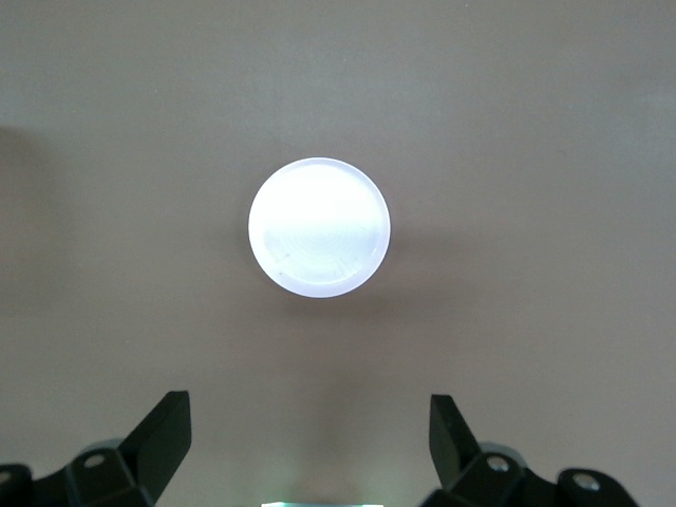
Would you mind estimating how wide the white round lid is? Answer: 18.4 cm
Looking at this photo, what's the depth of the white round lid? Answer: 55.2 cm
